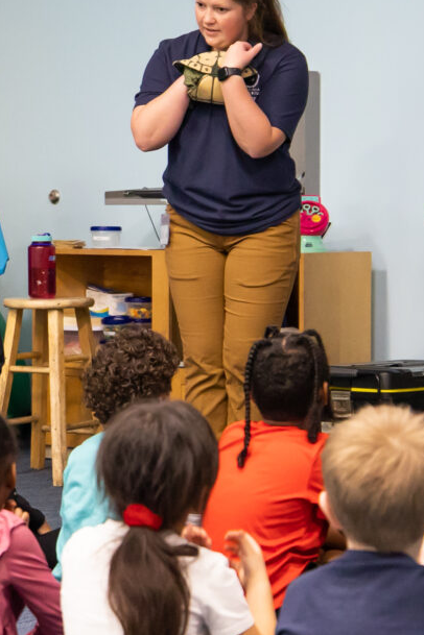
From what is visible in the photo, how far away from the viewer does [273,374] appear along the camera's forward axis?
2.09m

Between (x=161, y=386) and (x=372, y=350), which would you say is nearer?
(x=161, y=386)

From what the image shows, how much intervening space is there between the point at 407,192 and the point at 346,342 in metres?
0.52

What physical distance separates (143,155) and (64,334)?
0.87 metres

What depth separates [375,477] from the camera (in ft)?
4.15

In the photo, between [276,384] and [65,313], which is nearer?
[276,384]

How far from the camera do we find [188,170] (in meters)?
2.73

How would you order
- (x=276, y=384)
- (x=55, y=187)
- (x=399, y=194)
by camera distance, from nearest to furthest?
(x=276, y=384)
(x=399, y=194)
(x=55, y=187)

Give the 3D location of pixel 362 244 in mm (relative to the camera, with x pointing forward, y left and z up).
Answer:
(3999, -493, 239)

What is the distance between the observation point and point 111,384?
2.10 meters

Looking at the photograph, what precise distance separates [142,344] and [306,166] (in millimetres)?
1915

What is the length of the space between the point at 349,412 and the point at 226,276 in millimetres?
930

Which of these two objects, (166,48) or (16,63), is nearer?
(166,48)

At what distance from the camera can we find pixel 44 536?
7.86ft

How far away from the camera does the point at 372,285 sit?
3977mm

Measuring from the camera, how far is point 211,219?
8.82 feet

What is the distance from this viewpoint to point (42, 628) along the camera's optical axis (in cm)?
180

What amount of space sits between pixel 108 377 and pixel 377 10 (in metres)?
2.24

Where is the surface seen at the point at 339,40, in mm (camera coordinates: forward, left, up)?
(4015, -419, 909)

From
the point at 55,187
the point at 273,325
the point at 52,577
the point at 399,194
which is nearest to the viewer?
the point at 52,577

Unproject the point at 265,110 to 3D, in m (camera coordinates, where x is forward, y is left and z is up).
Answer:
(2.69, -0.12, 0.46)

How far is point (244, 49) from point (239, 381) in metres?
0.71

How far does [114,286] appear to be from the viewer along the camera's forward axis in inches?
172
